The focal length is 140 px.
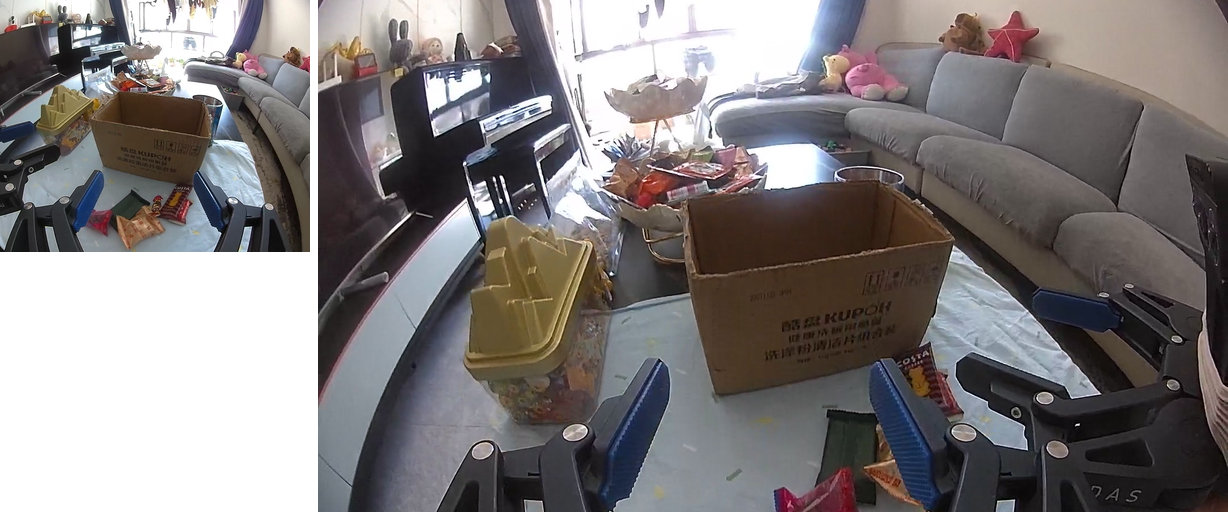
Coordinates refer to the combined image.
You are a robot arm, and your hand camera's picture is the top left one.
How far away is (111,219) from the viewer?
0.221 meters

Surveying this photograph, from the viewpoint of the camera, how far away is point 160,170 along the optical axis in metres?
0.288

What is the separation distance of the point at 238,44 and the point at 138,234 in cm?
289.8

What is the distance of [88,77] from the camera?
508 millimetres

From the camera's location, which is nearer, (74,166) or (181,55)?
(74,166)

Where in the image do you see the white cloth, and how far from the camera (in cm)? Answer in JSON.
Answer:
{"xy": [226, 162], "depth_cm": 36.0}

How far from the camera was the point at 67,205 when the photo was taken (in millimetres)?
60

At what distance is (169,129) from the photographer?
39.7 centimetres

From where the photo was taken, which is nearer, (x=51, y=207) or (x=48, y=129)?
(x=51, y=207)

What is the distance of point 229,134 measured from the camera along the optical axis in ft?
1.569

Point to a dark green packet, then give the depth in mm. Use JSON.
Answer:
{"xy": [129, 206], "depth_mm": 246}

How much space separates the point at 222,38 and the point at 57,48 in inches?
138.52

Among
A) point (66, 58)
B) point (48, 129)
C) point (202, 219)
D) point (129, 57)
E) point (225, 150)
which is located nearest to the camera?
point (202, 219)

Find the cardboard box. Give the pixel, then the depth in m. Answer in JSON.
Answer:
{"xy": [150, 139], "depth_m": 0.243}

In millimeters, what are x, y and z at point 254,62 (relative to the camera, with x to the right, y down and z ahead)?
(1596, -1025, 1660)

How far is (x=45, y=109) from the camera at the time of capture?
0.303 metres

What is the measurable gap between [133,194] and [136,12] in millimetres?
4504

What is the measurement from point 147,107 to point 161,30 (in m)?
4.053

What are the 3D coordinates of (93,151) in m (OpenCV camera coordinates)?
(-0.182, 0.074, 0.385)

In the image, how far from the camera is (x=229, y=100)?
148.7 centimetres

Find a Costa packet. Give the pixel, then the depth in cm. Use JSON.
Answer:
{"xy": [177, 200], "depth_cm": 25.1}

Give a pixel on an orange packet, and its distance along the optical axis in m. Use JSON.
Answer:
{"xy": [138, 229], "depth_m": 0.186}
